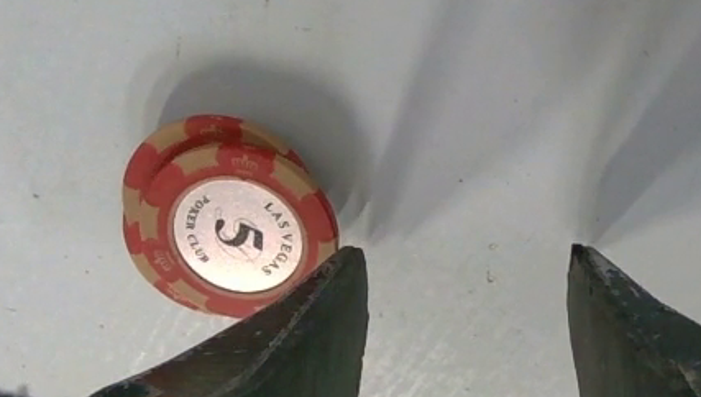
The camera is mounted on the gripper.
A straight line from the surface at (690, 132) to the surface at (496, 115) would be 3.9 cm long.
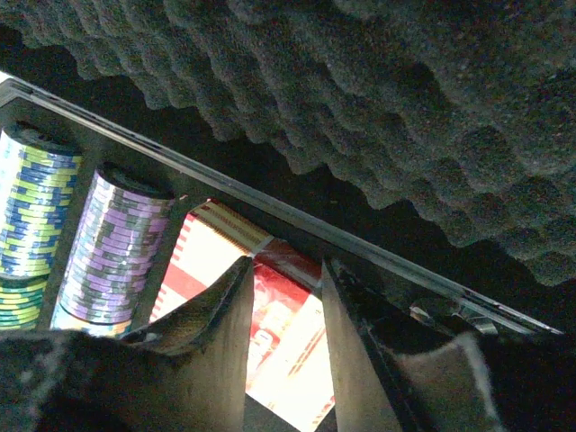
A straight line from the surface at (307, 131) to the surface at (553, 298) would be 11.1 cm long.
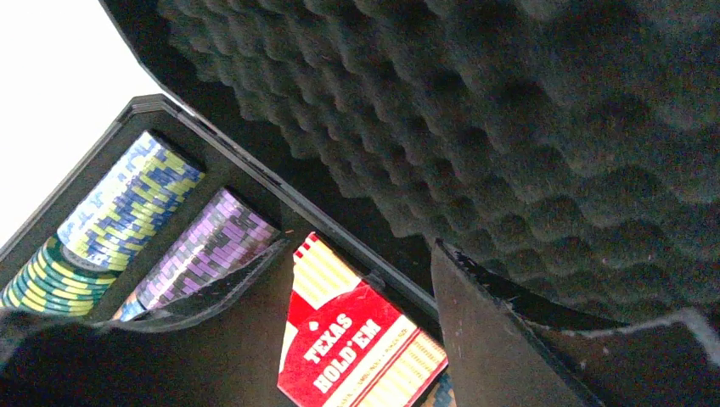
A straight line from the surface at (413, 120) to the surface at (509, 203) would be 4.4 cm long.
